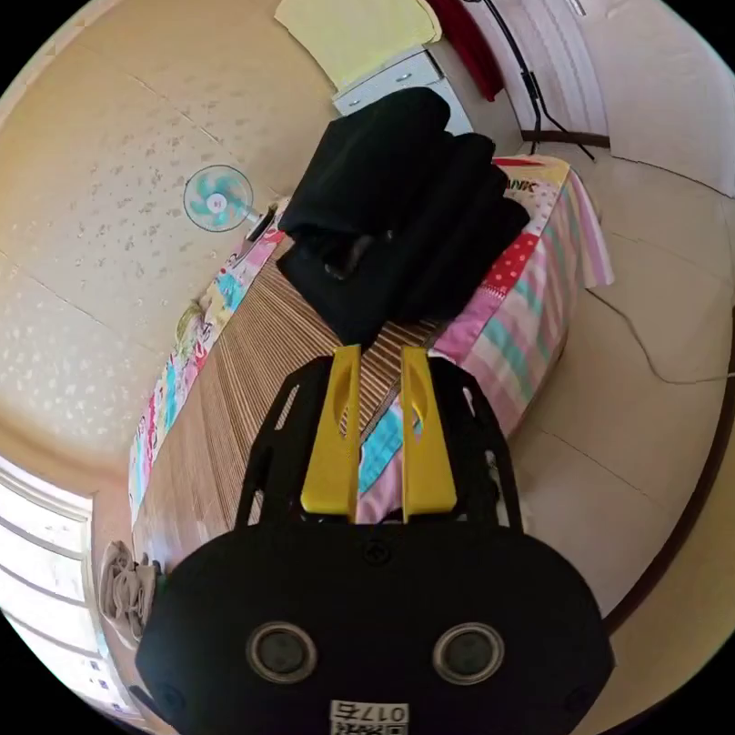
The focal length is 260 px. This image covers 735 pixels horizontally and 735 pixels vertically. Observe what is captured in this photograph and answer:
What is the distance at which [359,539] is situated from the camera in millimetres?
48

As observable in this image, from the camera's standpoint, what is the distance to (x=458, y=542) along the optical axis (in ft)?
0.15

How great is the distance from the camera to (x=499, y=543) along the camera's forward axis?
0.145ft

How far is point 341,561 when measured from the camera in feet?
0.14

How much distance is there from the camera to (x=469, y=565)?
4.2 cm

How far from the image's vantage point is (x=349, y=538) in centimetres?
4.8

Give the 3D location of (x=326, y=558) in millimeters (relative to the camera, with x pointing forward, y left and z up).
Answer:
(44, 9, -40)

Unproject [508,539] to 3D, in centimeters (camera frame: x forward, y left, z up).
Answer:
(4.5, -3.1, -3.9)

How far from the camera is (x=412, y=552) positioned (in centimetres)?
4.5

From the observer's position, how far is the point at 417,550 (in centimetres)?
4.5

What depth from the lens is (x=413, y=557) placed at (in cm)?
4.4
